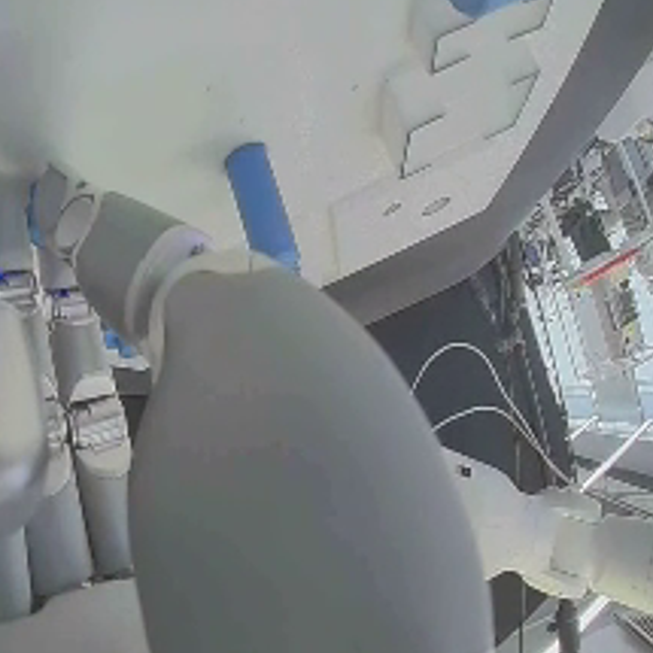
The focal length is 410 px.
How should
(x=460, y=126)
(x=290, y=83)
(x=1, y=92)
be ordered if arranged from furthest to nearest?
(x=460, y=126)
(x=290, y=83)
(x=1, y=92)

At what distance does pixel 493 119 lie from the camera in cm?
19.1

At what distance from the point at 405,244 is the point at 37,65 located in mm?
340

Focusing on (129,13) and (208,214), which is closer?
(129,13)

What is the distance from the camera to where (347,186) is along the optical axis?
23.4 centimetres

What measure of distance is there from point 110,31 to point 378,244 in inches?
10.85

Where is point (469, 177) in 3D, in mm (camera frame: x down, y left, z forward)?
(-85, -110, 304)

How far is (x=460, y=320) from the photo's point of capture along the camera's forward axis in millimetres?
847

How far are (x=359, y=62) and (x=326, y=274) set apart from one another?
0.708 feet

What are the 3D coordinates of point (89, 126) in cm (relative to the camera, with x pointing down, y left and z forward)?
(-5.4, 7.3, 11.1)

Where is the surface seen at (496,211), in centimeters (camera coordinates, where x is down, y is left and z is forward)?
(-9.7, -19.1, 44.9)

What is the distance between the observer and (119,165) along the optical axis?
134mm

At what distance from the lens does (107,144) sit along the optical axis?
4.83 inches

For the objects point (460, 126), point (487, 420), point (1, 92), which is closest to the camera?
point (1, 92)

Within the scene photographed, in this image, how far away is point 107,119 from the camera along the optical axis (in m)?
0.11

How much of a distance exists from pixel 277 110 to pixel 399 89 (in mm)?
52

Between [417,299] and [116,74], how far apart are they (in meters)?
0.70

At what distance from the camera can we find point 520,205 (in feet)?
1.54

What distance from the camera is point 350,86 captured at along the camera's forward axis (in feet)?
0.52

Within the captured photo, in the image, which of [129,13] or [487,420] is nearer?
[129,13]

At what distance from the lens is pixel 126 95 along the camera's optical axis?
11.0 centimetres

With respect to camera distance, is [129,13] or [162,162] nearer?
[129,13]

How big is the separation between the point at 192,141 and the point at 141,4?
0.192 ft
